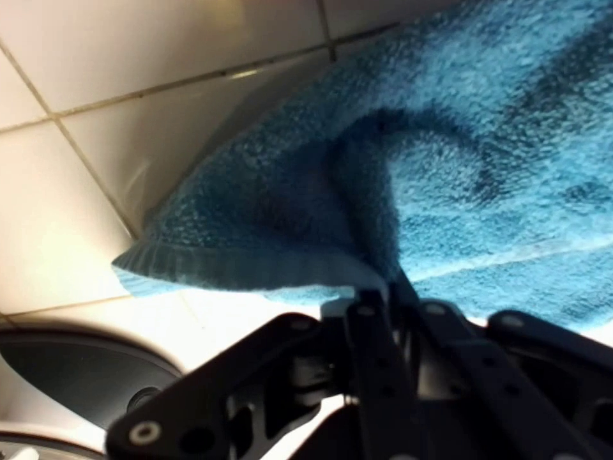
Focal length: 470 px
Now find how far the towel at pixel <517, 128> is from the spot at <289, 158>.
7.9 centimetres

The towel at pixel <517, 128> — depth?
16.3 centimetres

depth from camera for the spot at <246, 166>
16.5 centimetres

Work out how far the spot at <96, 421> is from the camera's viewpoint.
28.4 centimetres

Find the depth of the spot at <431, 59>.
15.0 centimetres

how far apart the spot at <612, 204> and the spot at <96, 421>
29.5 centimetres

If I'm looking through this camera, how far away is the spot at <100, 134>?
18.9 centimetres

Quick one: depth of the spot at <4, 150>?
19.4 centimetres

